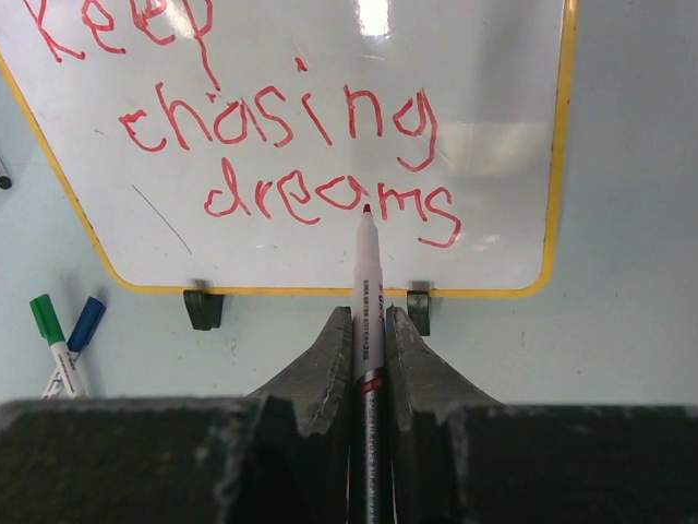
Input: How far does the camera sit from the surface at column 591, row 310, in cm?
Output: 28.0 centimetres.
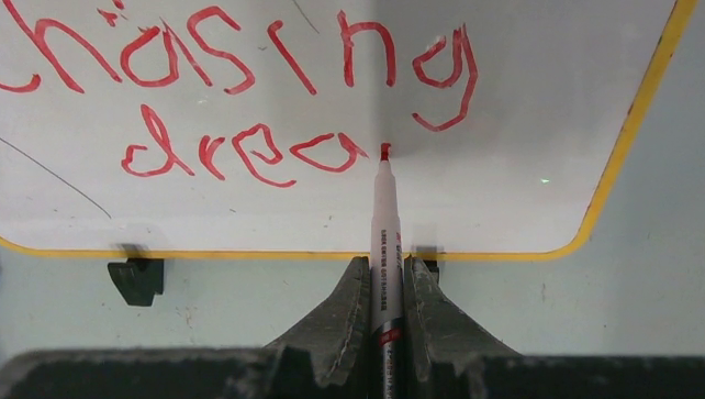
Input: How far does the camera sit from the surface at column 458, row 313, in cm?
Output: 9.4 centimetres.
